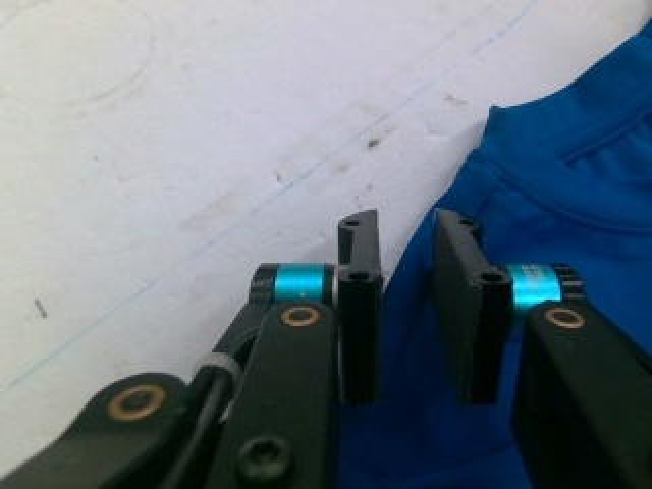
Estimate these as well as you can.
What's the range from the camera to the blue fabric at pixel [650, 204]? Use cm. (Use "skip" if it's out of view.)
11.5 cm
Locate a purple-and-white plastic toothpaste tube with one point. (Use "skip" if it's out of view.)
skip
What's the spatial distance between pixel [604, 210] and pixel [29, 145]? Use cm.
16.1 cm
